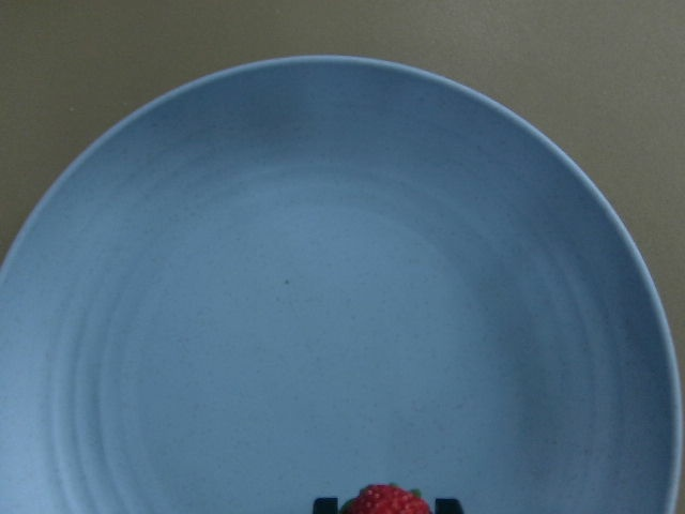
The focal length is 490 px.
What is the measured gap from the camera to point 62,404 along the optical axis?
0.177 meters

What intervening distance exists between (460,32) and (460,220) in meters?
0.080

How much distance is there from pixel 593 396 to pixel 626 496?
0.101 ft

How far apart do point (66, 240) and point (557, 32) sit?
0.668ft

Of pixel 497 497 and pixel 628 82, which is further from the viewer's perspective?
pixel 628 82

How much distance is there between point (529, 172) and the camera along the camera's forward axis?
168mm

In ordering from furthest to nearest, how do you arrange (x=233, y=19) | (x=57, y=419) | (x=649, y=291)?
(x=233, y=19), (x=57, y=419), (x=649, y=291)

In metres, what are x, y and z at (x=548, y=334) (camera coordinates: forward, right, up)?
(0.173, 0.071, -0.028)

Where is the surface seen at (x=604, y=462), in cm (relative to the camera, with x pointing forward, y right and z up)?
(16.1, 8.5, -6.7)

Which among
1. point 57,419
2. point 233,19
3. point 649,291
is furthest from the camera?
point 233,19

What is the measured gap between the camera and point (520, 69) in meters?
0.196

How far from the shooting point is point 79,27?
0.217m

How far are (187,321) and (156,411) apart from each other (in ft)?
0.113

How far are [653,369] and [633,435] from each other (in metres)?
0.022

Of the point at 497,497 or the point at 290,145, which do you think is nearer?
the point at 497,497

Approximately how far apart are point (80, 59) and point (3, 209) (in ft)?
0.236

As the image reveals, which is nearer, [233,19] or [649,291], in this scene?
[649,291]

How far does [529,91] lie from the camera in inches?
7.64

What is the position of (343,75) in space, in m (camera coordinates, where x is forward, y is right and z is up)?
(0.174, 0.000, 0.063)

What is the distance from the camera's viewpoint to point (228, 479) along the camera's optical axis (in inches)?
7.02

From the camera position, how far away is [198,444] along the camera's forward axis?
181 millimetres

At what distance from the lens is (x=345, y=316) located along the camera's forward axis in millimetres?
184

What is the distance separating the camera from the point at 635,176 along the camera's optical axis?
0.608 feet
